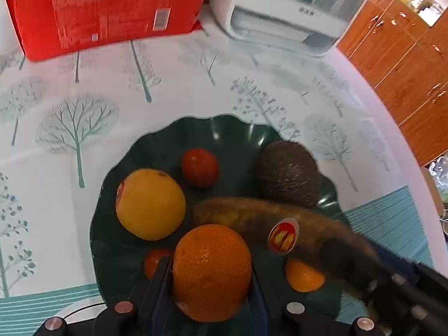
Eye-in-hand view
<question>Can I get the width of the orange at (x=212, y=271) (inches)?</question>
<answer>1.4</answer>
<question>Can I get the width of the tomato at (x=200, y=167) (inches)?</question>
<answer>1.3</answer>
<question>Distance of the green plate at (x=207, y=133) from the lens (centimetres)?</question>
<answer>22.9</answer>
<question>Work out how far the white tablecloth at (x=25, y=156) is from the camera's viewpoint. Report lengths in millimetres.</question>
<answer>198</answer>
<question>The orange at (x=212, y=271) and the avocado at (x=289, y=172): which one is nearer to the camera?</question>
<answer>orange</answer>
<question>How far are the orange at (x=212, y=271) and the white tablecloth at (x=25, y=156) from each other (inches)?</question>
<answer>9.2</answer>
